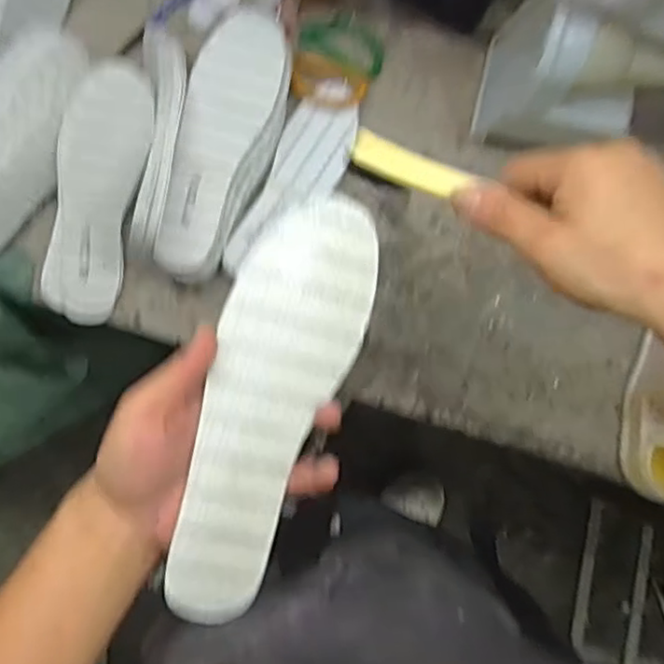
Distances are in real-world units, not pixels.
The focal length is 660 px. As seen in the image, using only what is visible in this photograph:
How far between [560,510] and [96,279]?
1030mm

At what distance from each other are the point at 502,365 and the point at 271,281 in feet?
1.379

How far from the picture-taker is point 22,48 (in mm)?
631

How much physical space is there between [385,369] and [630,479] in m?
0.270

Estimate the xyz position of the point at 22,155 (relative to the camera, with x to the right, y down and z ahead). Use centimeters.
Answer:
(-31.9, -18.3, 63.2)

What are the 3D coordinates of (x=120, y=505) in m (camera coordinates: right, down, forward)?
(-0.116, 0.092, 0.348)

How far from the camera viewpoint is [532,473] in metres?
1.362

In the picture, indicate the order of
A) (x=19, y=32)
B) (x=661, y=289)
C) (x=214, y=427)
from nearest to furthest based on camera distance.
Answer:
(x=661, y=289)
(x=214, y=427)
(x=19, y=32)

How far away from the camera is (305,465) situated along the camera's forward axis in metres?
0.380

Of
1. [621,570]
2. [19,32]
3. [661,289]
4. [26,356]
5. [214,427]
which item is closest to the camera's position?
[661,289]

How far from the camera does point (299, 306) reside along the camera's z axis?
37.1cm

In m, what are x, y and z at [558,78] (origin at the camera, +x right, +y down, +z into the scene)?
(0.182, -0.212, 0.549)

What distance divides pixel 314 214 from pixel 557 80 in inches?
11.67

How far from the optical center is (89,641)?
1.167 feet

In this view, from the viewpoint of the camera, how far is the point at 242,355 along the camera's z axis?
0.364 m

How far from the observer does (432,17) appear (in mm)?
728

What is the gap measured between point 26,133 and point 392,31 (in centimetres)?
40.8

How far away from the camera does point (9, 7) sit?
0.625 m

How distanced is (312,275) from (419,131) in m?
0.397

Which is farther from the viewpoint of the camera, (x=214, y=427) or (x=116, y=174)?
(x=116, y=174)

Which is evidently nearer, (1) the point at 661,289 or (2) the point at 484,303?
(1) the point at 661,289

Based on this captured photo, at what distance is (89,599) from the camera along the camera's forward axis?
0.355 meters
